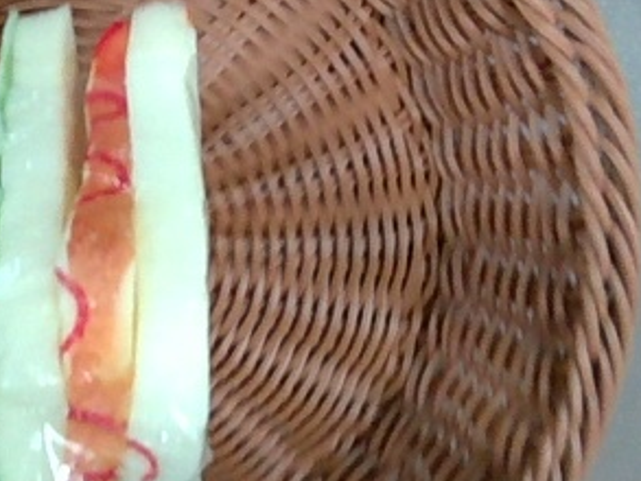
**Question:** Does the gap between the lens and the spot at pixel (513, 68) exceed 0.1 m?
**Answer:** yes

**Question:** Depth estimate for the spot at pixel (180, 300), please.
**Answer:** The depth is 12.2 cm.

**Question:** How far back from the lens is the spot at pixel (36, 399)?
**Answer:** The camera is 11.6 cm from the spot at pixel (36, 399).

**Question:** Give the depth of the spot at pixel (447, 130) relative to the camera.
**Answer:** Around 24.5 cm.

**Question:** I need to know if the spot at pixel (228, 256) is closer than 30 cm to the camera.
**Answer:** yes

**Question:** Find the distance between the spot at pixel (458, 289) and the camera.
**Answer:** Its depth is about 26.0 cm.

